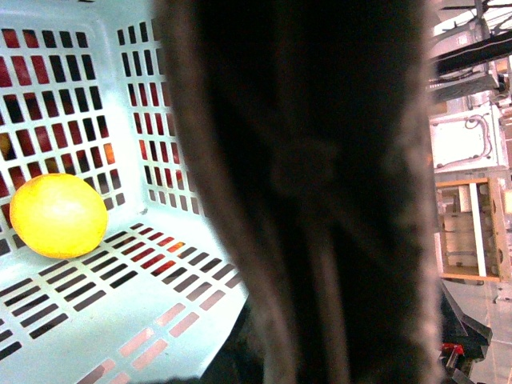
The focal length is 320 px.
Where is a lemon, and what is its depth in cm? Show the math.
Location: (59, 216)
Endpoints: (58, 174), (58, 258)
Apparent size = 258 - 174 = 84 px
Real size ~ 7.0 cm
Distance from the camera = focal length * real size / apparent size = 320 * 7.0 / 84 = 26.7 cm
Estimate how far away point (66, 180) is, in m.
0.260
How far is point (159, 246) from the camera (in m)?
0.306
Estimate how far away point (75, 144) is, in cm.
29.2
